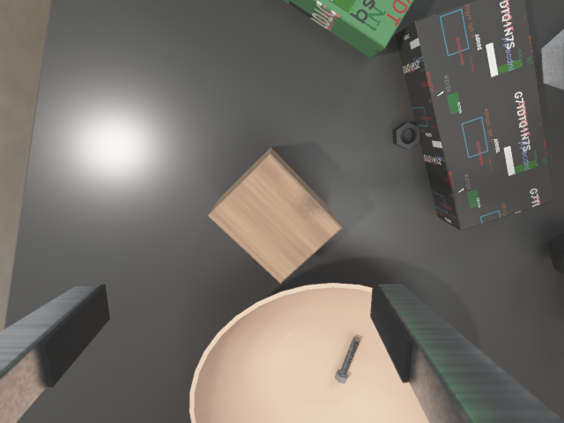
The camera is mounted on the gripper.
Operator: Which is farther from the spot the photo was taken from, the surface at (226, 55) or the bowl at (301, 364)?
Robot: The bowl at (301, 364)
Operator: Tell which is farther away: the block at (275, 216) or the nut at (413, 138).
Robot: The nut
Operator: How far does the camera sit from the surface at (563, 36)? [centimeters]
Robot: Approximately 22.5 centimeters
